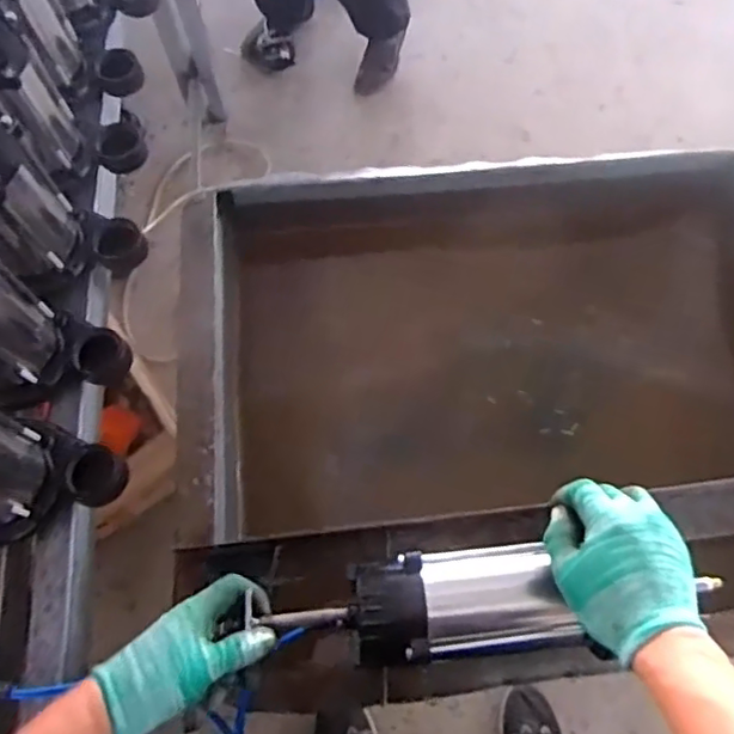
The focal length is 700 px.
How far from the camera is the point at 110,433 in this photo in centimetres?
142.1

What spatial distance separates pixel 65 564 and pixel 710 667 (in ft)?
1.837

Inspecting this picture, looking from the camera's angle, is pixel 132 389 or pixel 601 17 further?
pixel 601 17

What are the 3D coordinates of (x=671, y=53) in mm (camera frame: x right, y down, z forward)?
(850, -875, 1853)

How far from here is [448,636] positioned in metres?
0.606

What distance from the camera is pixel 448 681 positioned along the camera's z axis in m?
0.660

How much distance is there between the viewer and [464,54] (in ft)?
6.004

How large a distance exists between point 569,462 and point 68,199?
67.1 cm

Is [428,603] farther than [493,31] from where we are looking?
No

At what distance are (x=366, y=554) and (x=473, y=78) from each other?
1.490 meters

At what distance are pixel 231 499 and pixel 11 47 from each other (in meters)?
0.493

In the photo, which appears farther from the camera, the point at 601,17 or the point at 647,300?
the point at 601,17

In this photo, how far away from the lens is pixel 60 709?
514 millimetres

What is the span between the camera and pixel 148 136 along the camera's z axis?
1.758 meters

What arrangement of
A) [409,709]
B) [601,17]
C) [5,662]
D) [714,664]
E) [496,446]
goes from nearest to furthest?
[714,664], [5,662], [496,446], [409,709], [601,17]

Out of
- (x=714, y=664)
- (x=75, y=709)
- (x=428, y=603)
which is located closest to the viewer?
(x=714, y=664)

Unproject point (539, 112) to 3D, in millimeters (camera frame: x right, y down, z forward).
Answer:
(456, -667, 1776)

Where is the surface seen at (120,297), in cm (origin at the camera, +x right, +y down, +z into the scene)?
(-54.8, -16.1, 161.5)

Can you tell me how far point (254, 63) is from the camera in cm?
185.0

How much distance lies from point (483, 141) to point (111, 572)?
1.346m

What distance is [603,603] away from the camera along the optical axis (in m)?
0.497

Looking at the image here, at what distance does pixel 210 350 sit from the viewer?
2.617 feet

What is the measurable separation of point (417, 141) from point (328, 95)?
0.887 feet
